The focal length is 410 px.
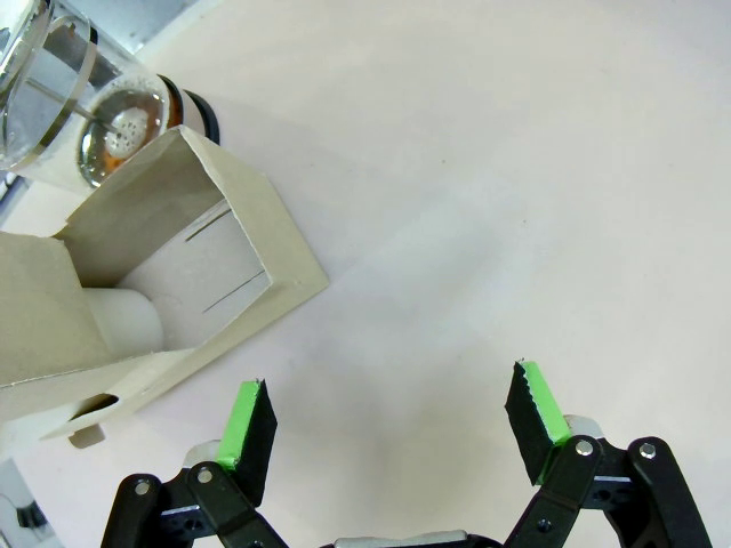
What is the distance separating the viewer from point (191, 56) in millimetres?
268

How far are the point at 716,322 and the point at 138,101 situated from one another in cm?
37.4

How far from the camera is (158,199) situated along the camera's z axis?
0.209m

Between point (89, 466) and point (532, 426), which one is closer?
point (532, 426)

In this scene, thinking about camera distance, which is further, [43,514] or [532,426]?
[43,514]

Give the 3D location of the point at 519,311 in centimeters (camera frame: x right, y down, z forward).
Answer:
(8.8, 1.8, 22.5)

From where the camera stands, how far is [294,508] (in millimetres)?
236

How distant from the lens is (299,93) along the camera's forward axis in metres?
0.252

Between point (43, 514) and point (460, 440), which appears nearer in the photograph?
point (460, 440)

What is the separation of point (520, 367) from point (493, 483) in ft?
0.453

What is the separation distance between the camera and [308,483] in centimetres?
23.6

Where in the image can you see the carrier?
[173,287]

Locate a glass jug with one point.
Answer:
(69, 103)

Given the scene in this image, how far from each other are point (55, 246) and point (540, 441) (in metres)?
0.218

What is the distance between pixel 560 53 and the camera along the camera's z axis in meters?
0.229

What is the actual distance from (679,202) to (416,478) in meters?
0.243

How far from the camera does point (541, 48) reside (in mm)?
231

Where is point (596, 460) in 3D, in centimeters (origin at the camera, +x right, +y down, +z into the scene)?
(5.4, 4.2, 8.0)

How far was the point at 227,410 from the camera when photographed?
246mm
